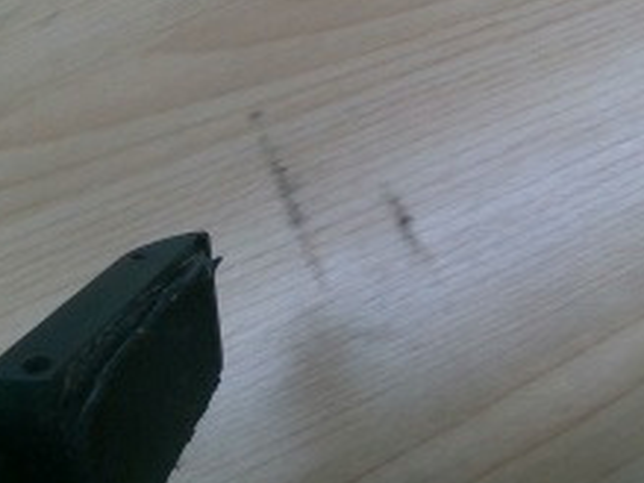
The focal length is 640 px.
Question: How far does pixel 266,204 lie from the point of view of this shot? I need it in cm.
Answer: 14.1 centimeters

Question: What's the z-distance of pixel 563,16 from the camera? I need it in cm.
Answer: 13.8 centimeters

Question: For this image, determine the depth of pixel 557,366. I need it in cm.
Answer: 12.1 centimeters

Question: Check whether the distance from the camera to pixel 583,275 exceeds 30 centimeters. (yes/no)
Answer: no

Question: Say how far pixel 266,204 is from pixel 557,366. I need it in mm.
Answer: 69 millimeters

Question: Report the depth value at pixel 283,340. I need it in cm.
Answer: 13.3 centimeters

